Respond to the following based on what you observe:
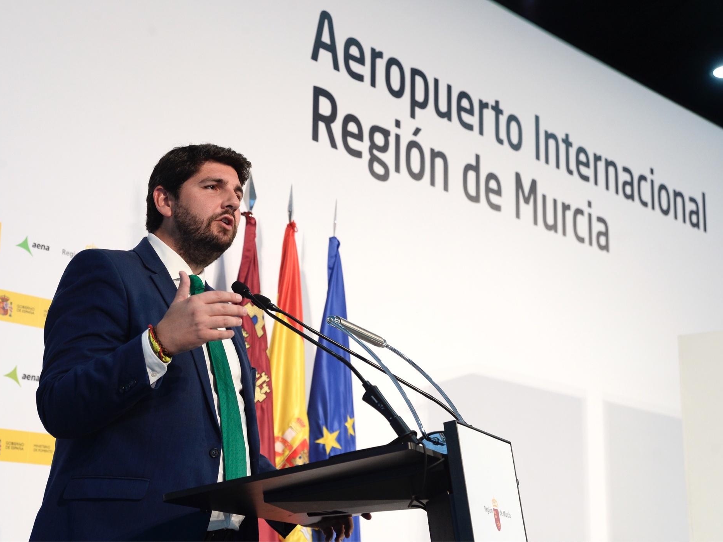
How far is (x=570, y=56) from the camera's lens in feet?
20.0

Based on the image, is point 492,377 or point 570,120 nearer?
point 492,377

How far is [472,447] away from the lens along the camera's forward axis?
1678 mm

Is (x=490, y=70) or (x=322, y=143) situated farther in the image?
(x=490, y=70)

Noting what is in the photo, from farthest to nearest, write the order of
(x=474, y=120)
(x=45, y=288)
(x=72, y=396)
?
(x=474, y=120), (x=45, y=288), (x=72, y=396)

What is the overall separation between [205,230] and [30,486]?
4.27 ft

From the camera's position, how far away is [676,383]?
6274 mm

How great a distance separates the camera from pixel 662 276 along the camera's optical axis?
6.35 m

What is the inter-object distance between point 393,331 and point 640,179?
293 cm

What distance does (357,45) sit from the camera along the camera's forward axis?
183 inches

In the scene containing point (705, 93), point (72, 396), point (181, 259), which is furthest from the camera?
point (705, 93)

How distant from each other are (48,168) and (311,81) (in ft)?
5.12

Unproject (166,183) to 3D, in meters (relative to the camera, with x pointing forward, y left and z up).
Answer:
(2.52, 0.58, 0.26)

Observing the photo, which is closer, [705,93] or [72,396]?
[72,396]

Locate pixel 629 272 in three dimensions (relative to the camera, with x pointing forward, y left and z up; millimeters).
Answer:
(6091, -1931, -13)

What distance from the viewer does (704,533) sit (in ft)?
15.2

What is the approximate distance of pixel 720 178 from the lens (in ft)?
23.7

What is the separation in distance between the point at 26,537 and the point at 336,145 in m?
2.42

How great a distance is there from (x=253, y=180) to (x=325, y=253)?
1.78 feet

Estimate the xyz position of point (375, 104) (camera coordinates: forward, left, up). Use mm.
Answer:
(4669, -79, 922)

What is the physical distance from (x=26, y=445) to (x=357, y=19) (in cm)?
288

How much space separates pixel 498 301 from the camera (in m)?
5.09

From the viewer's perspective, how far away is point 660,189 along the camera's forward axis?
6543mm
